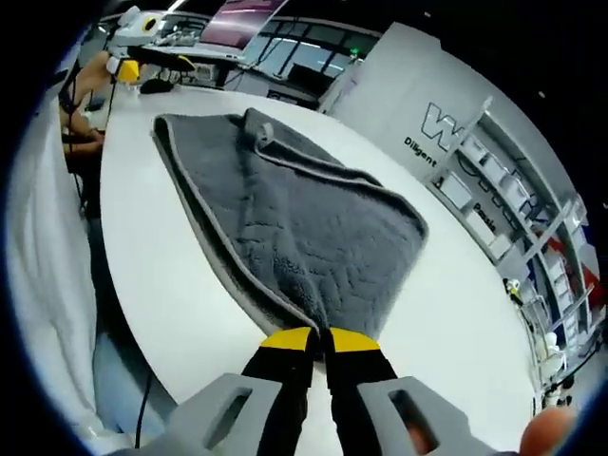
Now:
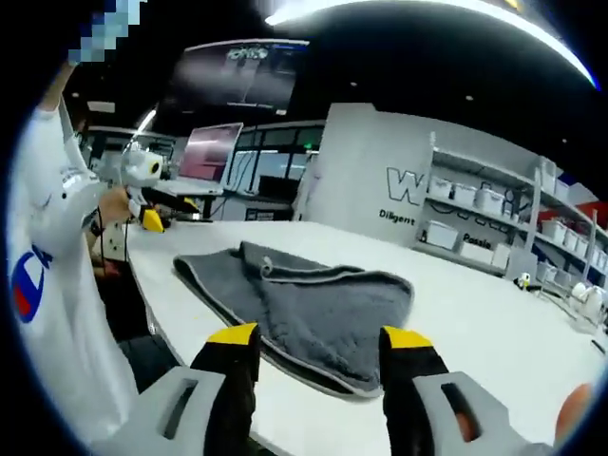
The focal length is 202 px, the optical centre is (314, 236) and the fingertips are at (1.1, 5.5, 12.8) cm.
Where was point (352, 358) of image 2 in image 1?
[338, 309]
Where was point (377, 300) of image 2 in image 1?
[388, 230]
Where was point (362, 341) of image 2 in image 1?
[358, 283]
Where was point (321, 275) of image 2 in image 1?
[332, 171]
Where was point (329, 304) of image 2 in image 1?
[330, 212]
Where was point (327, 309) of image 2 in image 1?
[326, 218]
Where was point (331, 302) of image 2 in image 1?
[333, 210]
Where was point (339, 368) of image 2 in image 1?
[316, 319]
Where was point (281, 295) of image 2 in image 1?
[272, 181]
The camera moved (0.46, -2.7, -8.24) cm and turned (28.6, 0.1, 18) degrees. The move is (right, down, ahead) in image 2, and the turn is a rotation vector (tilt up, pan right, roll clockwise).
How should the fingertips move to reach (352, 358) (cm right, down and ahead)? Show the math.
In image 1: (338, 309)
Lens distortion: too large to triangulate
Depth ≈ 18.3 cm
Right of the camera ≈ 4.1 cm
Down from the camera ≈ 13.0 cm
From the fingertips = (right, down, depth) − fingertips = (4.1, 13.0, 18.3) − (1.1, 5.5, 12.8) = (3.0, 7.5, 5.5) cm
Between the fingers? no
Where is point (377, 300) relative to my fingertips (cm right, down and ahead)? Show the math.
In image 1: (388, 230)
Lens distortion: too large to triangulate
Depth ≈ 33.9 cm
Right of the camera ≈ 11.4 cm
Down from the camera ≈ 11.6 cm
From the fingertips = (right, down, depth) − fingertips = (11.4, 11.6, 33.9) − (1.1, 5.5, 12.8) = (10.3, 6.1, 21.1) cm
Between the fingers? no
